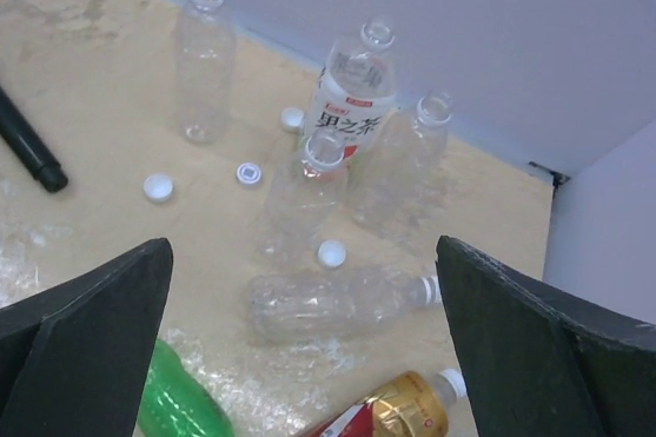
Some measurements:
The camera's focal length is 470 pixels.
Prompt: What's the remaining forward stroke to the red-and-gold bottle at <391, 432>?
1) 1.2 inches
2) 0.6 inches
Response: 2) 0.6 inches

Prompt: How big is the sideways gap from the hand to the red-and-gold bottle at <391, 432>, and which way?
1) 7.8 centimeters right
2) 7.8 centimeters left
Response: 1) 7.8 centimeters right

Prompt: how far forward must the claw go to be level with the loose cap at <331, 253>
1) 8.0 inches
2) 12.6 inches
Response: 1) 8.0 inches

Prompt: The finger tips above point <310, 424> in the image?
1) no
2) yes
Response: 2) yes

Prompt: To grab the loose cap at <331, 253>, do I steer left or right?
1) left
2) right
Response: 2) right

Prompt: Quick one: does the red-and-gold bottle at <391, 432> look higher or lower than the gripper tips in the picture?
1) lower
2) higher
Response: 1) lower

